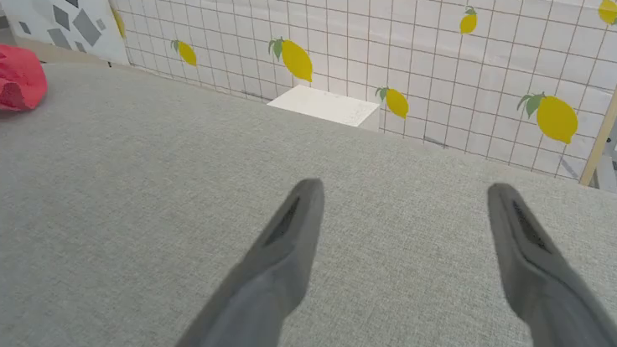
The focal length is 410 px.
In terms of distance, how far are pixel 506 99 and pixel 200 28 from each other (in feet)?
2.467

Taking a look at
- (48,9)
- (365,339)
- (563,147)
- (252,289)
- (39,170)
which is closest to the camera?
(252,289)

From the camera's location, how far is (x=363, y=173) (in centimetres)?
31.6

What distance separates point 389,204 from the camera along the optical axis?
0.915 feet

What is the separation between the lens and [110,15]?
121.1 cm

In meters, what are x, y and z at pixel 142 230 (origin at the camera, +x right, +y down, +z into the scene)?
(-0.097, 0.033, 0.270)

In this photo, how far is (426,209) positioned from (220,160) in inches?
6.30

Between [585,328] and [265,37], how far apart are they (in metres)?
0.987

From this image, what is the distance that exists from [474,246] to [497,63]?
593mm

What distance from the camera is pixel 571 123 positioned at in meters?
0.696

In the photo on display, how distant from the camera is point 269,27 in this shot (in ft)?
3.134

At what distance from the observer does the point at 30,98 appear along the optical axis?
0.413 metres

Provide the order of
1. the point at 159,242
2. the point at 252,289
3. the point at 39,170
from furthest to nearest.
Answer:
the point at 39,170, the point at 159,242, the point at 252,289

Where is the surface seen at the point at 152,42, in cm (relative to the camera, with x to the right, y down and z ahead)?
(-41.2, -35.3, 118.4)

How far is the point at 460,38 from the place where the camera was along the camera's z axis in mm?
733

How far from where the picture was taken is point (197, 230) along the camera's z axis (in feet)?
0.875

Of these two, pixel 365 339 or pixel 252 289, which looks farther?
pixel 365 339

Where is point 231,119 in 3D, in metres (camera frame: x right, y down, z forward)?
(-0.070, -0.051, 0.405)

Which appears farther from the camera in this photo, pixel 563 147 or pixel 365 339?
pixel 563 147

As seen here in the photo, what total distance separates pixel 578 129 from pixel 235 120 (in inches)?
25.24

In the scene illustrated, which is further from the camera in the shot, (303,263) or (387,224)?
(387,224)

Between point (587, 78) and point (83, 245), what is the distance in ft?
2.462

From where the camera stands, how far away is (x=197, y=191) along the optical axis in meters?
0.299
